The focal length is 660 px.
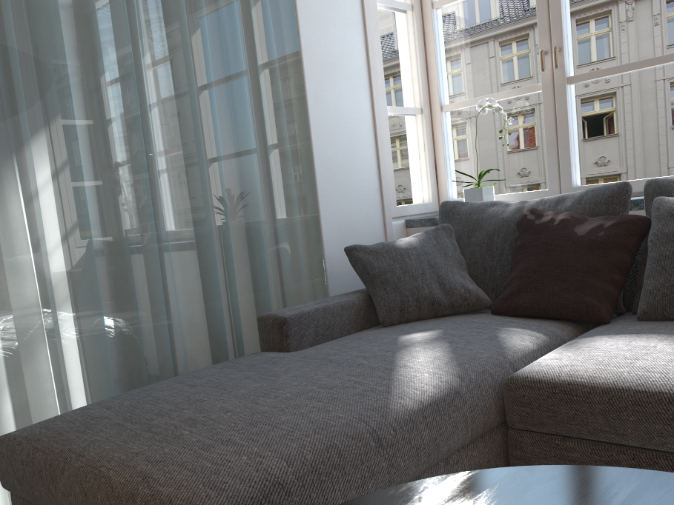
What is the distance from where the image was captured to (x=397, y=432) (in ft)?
4.82

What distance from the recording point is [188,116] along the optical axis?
2.46m

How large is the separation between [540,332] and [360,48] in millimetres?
1719

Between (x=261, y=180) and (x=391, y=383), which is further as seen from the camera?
(x=261, y=180)

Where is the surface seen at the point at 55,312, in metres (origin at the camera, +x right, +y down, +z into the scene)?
(-0.89, 0.19, 2.05)

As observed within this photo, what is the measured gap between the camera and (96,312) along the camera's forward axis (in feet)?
7.07

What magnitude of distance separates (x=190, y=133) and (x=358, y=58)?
1.09m

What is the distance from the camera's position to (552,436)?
5.58ft

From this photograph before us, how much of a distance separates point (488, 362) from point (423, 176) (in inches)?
805

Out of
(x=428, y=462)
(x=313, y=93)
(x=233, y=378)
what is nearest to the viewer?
(x=428, y=462)

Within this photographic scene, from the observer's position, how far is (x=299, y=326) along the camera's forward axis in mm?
2333

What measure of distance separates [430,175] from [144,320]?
1.88m

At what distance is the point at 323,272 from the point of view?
2.96 m

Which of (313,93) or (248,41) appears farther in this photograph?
(313,93)

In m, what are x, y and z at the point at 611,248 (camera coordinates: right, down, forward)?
(0.94, -0.01, 2.26)

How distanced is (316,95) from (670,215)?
1.54 m

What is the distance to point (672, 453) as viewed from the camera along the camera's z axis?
1516mm

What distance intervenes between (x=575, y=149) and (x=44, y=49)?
37.6 metres

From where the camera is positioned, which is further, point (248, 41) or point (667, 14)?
point (667, 14)

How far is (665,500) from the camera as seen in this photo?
86 cm

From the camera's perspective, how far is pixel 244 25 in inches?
105

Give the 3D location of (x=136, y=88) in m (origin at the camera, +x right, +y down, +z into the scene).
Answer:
(-0.70, -0.57, 2.31)

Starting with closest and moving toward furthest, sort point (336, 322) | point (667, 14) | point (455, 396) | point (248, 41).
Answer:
point (455, 396), point (336, 322), point (248, 41), point (667, 14)
